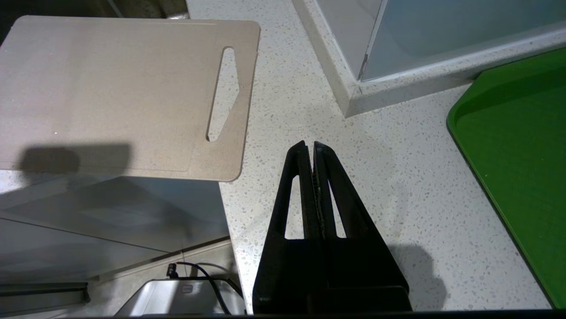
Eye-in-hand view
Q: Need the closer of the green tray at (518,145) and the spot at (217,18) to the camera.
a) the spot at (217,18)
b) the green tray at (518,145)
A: b
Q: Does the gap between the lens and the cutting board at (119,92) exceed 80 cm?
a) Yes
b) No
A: b
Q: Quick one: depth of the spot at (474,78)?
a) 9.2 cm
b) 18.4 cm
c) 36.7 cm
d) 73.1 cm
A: c
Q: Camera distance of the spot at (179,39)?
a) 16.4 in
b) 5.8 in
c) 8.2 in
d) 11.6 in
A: a
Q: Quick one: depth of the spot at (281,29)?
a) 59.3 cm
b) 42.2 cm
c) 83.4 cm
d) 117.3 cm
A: b
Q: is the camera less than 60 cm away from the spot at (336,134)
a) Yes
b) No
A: a
